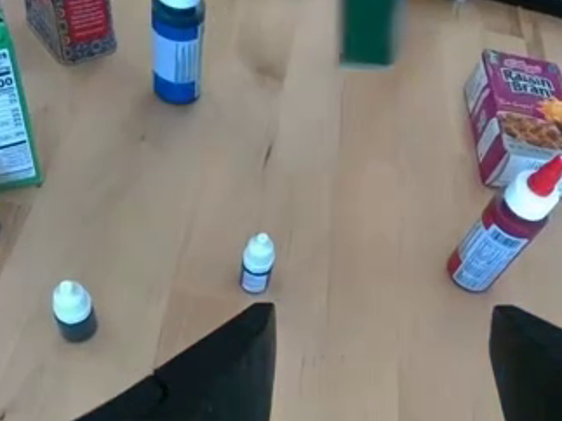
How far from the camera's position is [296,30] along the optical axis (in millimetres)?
515

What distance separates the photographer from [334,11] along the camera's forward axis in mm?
542

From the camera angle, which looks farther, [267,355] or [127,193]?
[127,193]

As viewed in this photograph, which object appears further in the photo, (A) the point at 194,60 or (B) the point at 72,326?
(A) the point at 194,60

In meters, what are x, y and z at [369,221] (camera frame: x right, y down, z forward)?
(0.063, 0.008, 0.398)

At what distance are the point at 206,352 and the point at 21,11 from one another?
0.469m

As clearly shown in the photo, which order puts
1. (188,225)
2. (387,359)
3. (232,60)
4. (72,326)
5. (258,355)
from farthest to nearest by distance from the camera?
(232,60) → (188,225) → (387,359) → (72,326) → (258,355)

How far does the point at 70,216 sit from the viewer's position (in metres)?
0.365

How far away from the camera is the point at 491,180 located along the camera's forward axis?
0.430 m

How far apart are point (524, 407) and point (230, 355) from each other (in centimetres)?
4.8

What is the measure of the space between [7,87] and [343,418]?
0.252m

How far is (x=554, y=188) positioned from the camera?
303mm

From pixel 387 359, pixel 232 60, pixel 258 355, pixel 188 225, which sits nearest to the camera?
pixel 258 355

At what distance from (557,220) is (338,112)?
0.195m

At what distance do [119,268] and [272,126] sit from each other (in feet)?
0.531

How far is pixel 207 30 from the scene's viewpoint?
1.623ft

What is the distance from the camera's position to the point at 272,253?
12.86 inches

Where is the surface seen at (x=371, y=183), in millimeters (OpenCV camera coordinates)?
(68, -20, 420)

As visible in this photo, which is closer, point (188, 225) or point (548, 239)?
point (188, 225)

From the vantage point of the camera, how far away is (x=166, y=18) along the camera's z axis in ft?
1.244

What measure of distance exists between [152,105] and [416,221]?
212 millimetres

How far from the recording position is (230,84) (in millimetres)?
460

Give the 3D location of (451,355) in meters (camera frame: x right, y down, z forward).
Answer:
(0.107, 0.091, 0.344)
